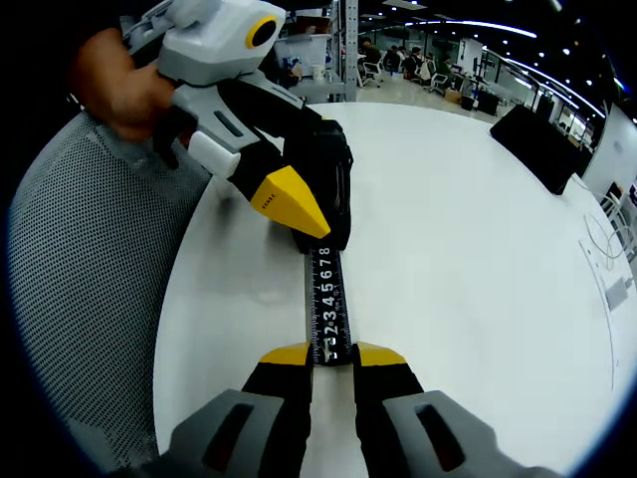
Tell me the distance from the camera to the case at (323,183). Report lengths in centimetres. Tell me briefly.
13.4 cm.

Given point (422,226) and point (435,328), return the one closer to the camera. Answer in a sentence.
The closer one is point (435,328).

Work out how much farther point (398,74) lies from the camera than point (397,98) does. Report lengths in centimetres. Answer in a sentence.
Point (398,74) is farther by 82.8 cm.

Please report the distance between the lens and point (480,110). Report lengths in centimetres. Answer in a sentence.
It's roughly 300.1 cm from the lens.

